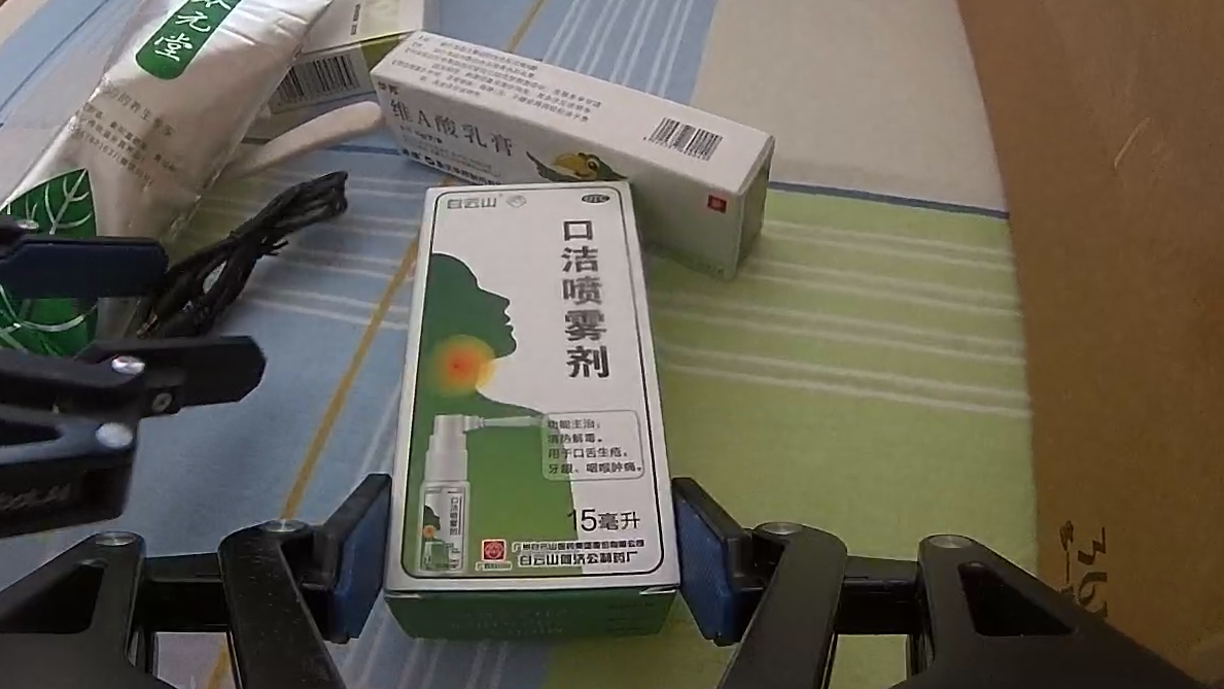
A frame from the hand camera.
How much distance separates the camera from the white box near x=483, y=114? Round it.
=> 0.22 metres
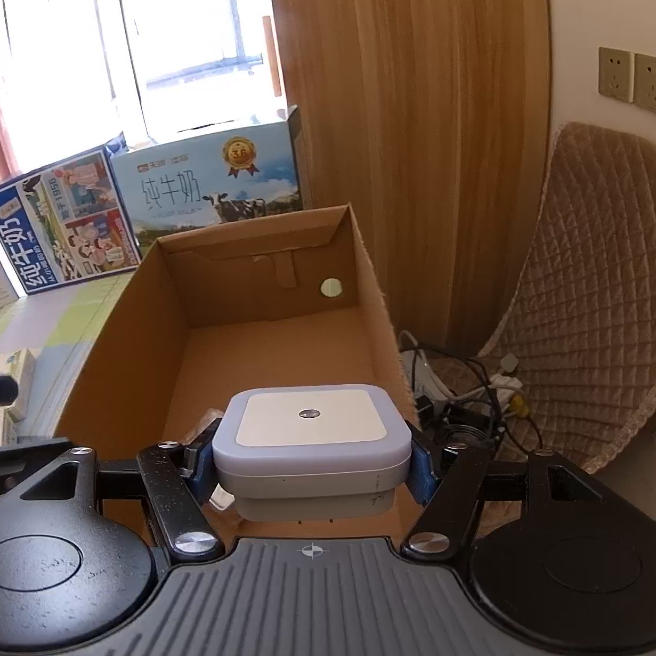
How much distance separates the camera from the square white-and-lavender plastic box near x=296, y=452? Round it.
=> 0.10 metres
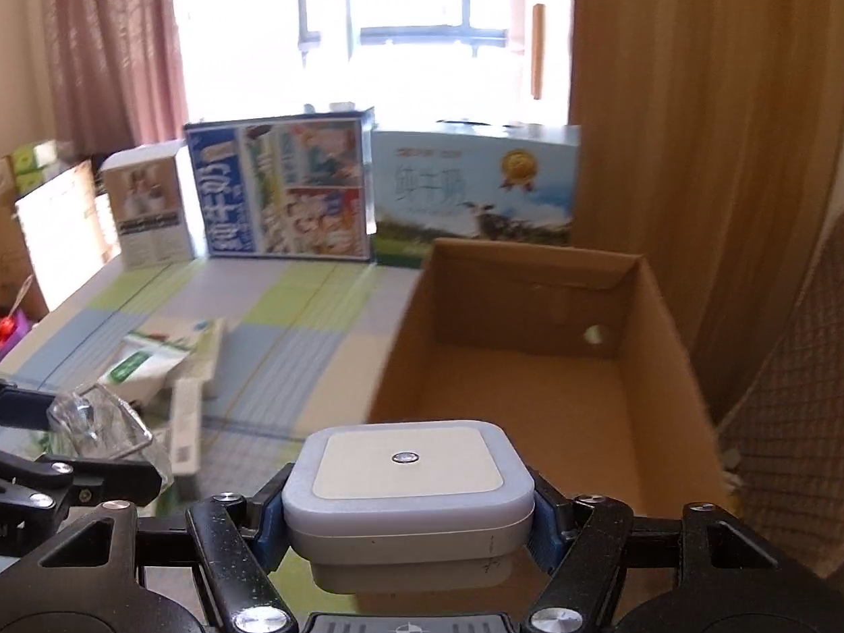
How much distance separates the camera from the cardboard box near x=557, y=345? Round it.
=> 0.53 metres
